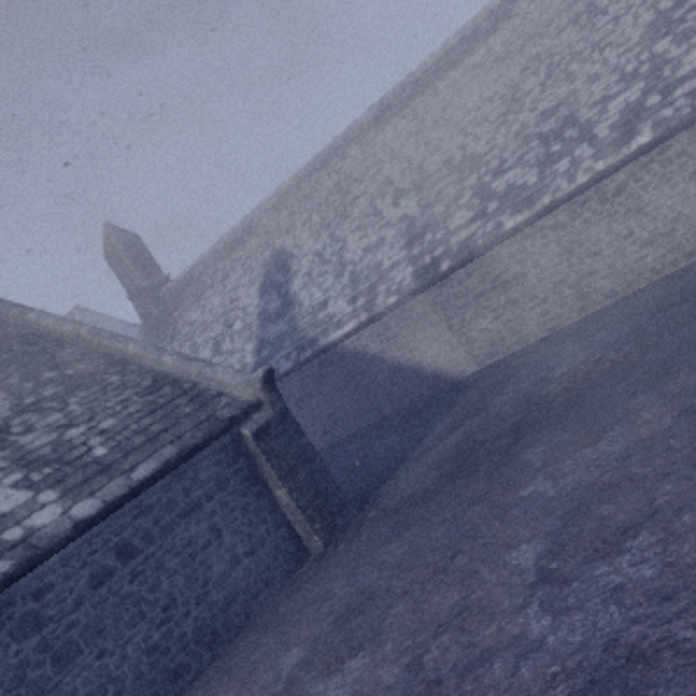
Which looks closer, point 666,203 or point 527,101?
point 666,203

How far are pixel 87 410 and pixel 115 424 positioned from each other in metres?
0.71

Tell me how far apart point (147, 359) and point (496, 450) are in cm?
691

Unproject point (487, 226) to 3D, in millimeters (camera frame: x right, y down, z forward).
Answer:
(3654, -3124, 20080)

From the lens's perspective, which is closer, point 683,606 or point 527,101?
point 683,606

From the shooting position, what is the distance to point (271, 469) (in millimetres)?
13017

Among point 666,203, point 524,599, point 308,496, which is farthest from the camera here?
point 666,203

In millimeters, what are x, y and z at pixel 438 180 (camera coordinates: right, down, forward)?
(2652, -4889, 22584)

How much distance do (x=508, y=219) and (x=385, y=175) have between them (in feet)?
21.4

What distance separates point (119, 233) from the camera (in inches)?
1391

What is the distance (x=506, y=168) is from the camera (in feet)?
67.3

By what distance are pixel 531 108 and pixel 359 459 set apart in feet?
34.8

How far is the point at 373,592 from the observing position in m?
9.75

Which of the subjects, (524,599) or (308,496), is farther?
(308,496)

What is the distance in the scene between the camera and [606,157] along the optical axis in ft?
59.0

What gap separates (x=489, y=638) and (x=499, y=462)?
5.24 meters

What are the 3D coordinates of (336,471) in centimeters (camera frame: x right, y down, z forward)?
(-34, 333, 1961)

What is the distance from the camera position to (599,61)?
19.6m

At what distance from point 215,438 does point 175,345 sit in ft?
65.2

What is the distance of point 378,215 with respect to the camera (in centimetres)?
2420

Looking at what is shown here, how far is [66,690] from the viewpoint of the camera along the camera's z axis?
9230 mm

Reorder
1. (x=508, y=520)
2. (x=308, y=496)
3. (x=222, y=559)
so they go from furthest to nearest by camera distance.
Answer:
(x=308, y=496) > (x=222, y=559) > (x=508, y=520)

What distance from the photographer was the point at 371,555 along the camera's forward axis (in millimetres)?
11276
